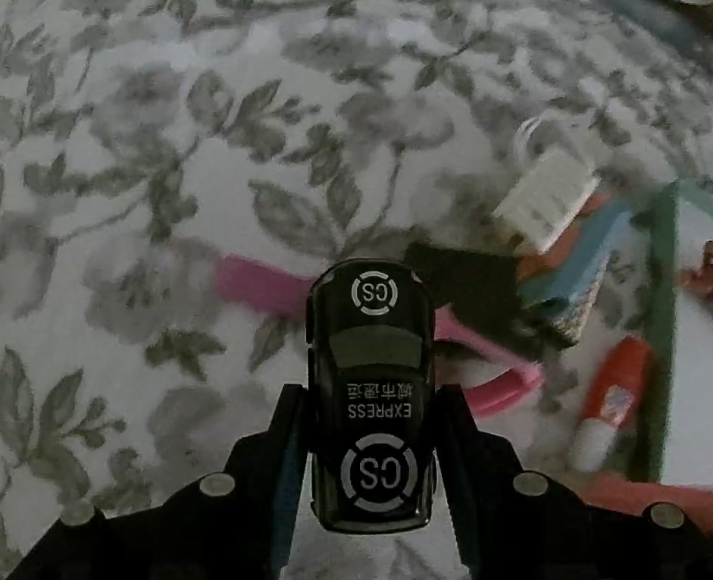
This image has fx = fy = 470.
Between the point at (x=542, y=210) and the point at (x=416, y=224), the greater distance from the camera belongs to the point at (x=416, y=224).
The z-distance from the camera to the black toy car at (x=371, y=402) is 10cm.
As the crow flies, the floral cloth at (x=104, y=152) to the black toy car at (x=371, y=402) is 22cm.
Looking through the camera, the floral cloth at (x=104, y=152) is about 23cm away.
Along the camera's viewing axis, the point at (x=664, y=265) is 23cm out.
